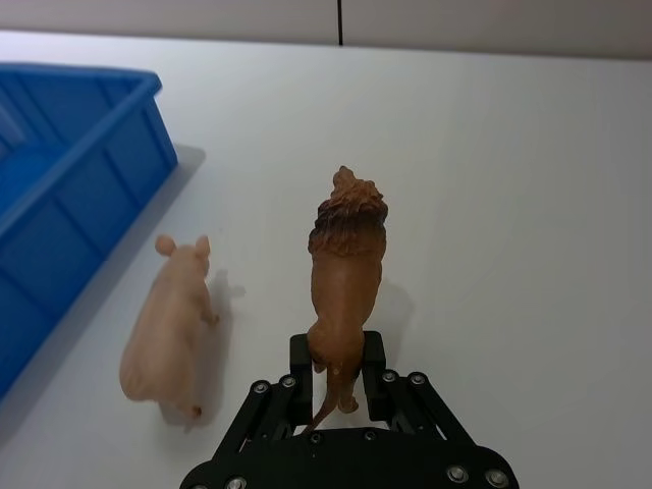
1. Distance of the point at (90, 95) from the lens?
~305 millimetres
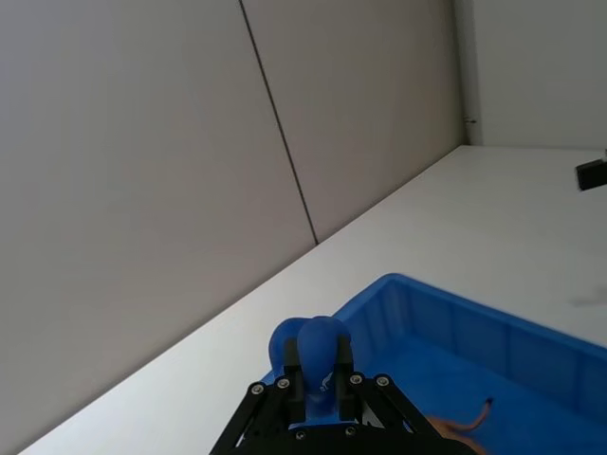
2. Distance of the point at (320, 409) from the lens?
~169 millimetres
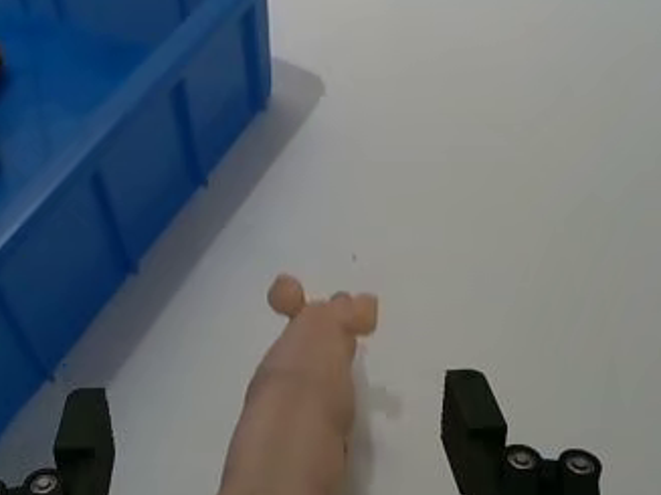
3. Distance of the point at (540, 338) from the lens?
~263 millimetres
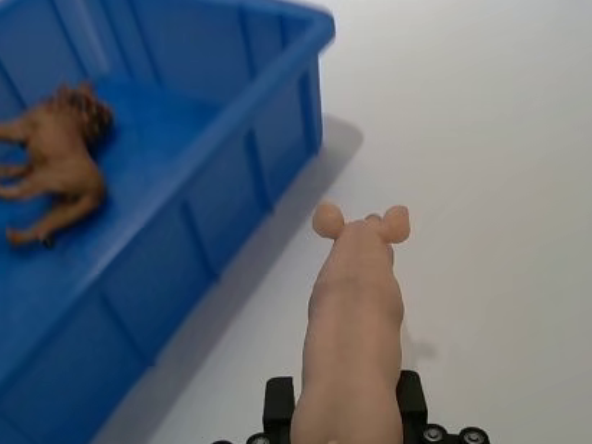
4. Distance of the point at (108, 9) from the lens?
~335 millimetres
